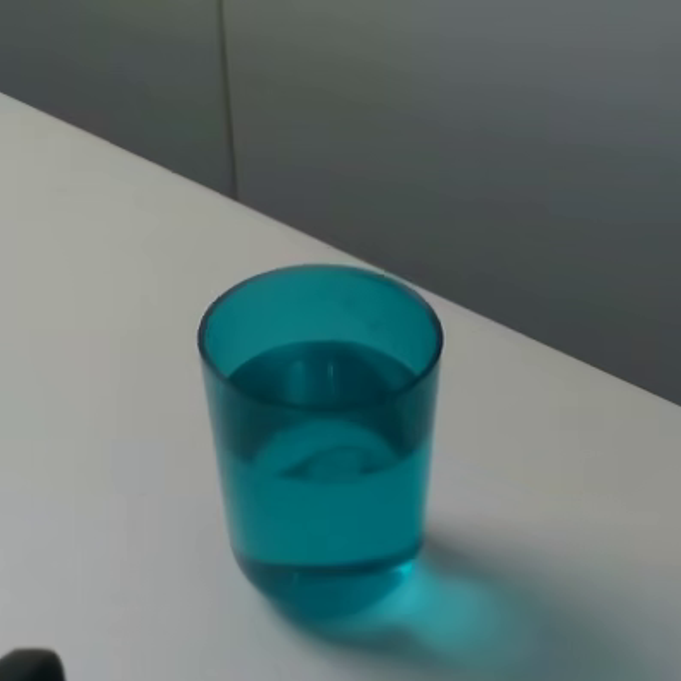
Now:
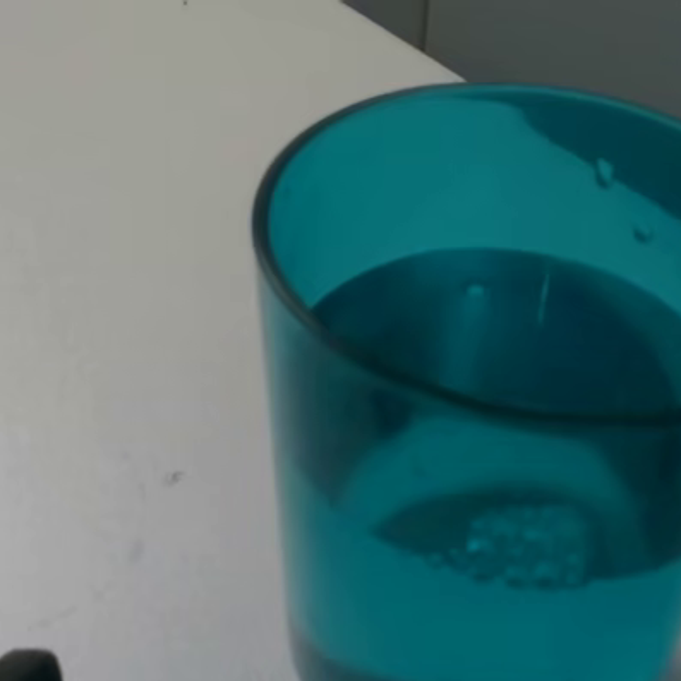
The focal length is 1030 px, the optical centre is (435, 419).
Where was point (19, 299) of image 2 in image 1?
[30, 405]
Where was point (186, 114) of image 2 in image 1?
[101, 269]
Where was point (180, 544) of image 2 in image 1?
[169, 524]
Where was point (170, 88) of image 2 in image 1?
[86, 253]
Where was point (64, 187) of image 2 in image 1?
[35, 331]
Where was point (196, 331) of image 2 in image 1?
[146, 407]
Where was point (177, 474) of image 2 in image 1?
[157, 488]
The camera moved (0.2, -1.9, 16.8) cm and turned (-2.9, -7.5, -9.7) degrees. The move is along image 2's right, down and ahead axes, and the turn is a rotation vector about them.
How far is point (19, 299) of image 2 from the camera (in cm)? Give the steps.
Match in image 1: (30, 405)
Lens distortion: small
With the camera's turn undone = (30, 405) rotated by (2.9, 7.5, 9.7) degrees = (189, 300)
Shift in x = 189 - 19 = 170 px
Pixels from centre = 189 - 435 = -246 px
Depth = (focal length * move right - pixels from centre * move ahead) / shift = (1030 * 0.2 - (-246) * 16.8) / 170 = (206 - (-4132.8)) / 170 = 4338.8 / 170 = 25.5 cm
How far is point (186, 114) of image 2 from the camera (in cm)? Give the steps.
Match in image 1: (101, 269)
Lens distortion: small
With the camera's turn undone = (101, 269) rotated by (2.9, 7.5, 9.7) degrees = (275, 179)
Shift in x = 275 - 186 = 89 px
Pixels from centre = 275 - 435 = -160 px
Depth = (focal length * move right - pixels from centre * move ahead) / shift = (1030 * 0.2 - (-160) * 16.8) / 89 = (206 - (-2688)) / 89 = 2894 / 89 = 32.5 cm
